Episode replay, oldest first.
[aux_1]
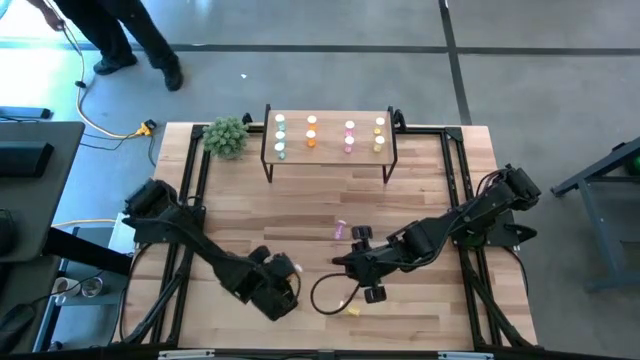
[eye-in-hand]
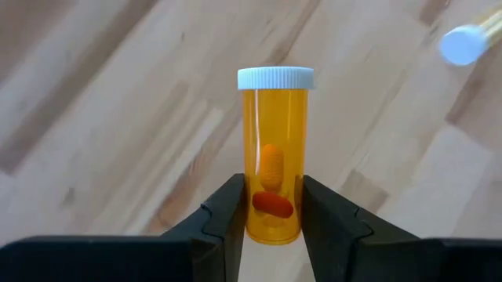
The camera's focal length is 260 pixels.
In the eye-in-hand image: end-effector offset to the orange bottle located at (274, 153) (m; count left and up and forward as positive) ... +0.003, +0.021, -0.013
